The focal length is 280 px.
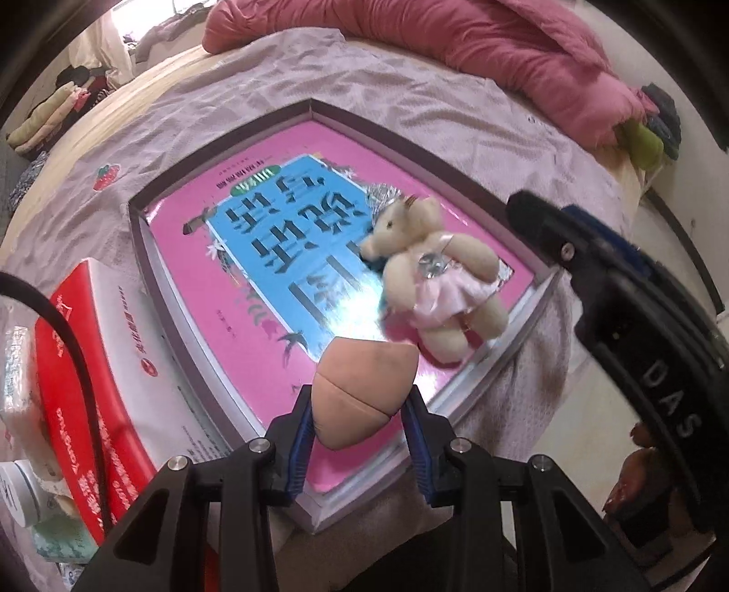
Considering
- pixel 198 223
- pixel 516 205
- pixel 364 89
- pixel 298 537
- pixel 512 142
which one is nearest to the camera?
pixel 516 205

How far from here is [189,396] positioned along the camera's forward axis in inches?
4.83

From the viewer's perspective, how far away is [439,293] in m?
0.143

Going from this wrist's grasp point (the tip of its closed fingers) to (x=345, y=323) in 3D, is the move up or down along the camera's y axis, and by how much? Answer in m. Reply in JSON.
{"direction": "up", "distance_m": 0.031}

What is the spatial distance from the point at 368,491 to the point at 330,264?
13.8 centimetres

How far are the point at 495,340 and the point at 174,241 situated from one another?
25.6 cm

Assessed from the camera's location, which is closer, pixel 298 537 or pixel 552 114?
pixel 298 537

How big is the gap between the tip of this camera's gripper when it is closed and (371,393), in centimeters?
3.6

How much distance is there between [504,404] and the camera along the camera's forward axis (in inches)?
6.01

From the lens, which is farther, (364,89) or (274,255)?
(364,89)

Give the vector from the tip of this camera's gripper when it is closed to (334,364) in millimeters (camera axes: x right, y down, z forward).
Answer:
(-9, -17, -30)

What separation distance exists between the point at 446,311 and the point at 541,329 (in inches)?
3.54

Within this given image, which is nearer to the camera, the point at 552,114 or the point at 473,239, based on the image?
the point at 473,239

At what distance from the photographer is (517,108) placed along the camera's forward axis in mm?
275

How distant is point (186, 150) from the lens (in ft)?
0.813

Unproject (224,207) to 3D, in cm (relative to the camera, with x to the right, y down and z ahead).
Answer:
(-11.7, -9.4, 20.6)

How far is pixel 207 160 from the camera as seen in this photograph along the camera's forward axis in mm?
219

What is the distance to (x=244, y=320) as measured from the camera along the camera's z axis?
167 millimetres

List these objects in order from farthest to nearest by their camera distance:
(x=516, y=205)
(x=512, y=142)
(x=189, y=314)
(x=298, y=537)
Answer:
1. (x=512, y=142)
2. (x=189, y=314)
3. (x=298, y=537)
4. (x=516, y=205)

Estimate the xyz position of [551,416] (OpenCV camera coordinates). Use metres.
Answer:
(0.141, 0.073, 0.162)

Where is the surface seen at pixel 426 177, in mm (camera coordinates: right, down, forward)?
(56, -119, 213)

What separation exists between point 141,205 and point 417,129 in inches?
11.58

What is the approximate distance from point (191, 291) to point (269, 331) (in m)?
0.073

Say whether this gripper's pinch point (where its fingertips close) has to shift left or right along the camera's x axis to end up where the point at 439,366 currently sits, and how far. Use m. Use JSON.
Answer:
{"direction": "right", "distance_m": 0.046}

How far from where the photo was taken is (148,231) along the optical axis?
19.1cm

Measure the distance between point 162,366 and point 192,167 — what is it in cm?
21.0

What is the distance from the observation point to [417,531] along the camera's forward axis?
138 mm
